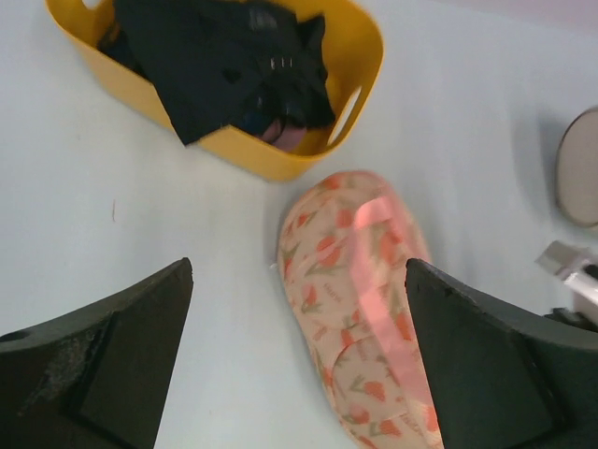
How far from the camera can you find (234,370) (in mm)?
403

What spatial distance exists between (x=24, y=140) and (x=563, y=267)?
1.731 feet

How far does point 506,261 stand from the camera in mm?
525

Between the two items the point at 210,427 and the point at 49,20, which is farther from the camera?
the point at 49,20

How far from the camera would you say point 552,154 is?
1.933ft

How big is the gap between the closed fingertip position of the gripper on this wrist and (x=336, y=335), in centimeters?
21.4

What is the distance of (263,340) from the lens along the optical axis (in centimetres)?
41.8

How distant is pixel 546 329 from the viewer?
7.9cm

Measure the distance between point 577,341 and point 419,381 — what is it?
10.39 inches

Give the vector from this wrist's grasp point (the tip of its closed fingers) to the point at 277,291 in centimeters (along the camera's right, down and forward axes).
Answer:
(-2.7, 5.8, 28.4)

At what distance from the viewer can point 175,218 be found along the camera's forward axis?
42.0 centimetres

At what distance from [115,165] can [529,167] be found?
0.594m

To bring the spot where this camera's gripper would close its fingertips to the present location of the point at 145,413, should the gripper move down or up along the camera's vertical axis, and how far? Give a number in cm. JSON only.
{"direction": "down", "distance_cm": 3.6}

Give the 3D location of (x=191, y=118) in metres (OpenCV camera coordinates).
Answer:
(-0.097, -0.095, 0.318)

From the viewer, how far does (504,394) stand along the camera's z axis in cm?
7.8

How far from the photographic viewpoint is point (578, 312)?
283 mm

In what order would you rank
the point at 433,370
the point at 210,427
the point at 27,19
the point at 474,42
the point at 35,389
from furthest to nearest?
the point at 474,42, the point at 27,19, the point at 210,427, the point at 433,370, the point at 35,389

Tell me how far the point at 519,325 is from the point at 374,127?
0.467m

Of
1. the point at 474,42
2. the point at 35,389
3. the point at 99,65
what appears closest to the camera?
the point at 35,389

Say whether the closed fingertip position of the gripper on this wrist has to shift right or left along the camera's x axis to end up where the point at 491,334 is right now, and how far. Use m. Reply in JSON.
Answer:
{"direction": "right", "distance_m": 0.045}

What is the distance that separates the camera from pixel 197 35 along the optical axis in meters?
0.344

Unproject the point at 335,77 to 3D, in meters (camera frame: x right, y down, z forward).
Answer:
(0.044, -0.198, 0.480)

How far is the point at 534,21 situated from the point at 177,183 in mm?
678

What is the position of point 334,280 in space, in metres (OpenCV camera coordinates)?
(0.029, 0.048, 0.334)

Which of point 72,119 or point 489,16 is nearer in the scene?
point 72,119

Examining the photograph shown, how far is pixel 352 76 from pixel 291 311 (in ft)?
0.980

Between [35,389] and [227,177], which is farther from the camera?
[227,177]
